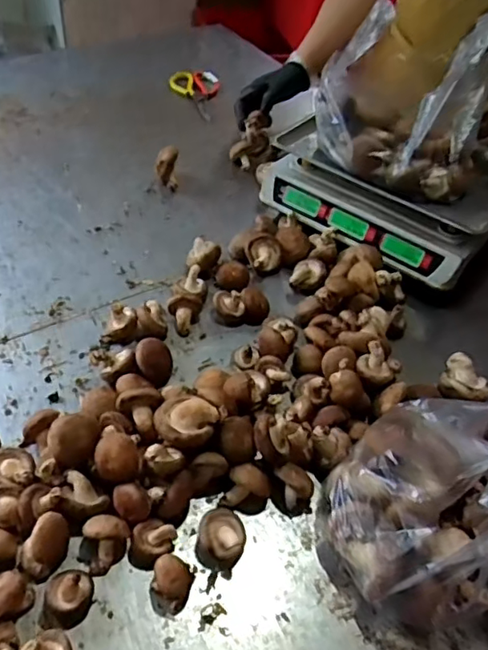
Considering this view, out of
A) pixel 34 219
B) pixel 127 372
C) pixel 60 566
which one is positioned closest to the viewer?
pixel 60 566

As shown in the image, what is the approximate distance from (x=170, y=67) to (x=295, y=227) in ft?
2.284

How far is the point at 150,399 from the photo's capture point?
0.578 m

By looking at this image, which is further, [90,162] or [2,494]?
[90,162]

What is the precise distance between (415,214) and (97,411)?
51.7 centimetres

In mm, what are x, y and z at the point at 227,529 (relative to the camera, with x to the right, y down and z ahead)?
(-15, 190, 523)

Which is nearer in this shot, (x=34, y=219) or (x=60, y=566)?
(x=60, y=566)

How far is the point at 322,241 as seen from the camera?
0.837 m

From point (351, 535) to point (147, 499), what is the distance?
189 millimetres

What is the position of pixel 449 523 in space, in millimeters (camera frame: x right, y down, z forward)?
(197, 191, 548)

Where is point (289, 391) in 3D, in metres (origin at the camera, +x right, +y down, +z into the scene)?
(0.054, 0.079, 0.678)

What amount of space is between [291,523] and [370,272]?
1.122 ft

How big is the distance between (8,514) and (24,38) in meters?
2.031

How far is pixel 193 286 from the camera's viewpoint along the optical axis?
2.514 ft

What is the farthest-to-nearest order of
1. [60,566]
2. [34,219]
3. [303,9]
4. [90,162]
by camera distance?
1. [303,9]
2. [90,162]
3. [34,219]
4. [60,566]

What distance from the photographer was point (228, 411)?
0.578 m

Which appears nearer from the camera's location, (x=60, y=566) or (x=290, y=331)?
(x=60, y=566)

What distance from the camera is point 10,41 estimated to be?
1.979 meters

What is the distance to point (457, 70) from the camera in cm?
75.4

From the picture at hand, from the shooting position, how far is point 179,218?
90.3cm

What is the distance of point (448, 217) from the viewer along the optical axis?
0.780 meters

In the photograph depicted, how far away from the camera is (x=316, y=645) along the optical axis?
0.491m

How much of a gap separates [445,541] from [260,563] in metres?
0.170
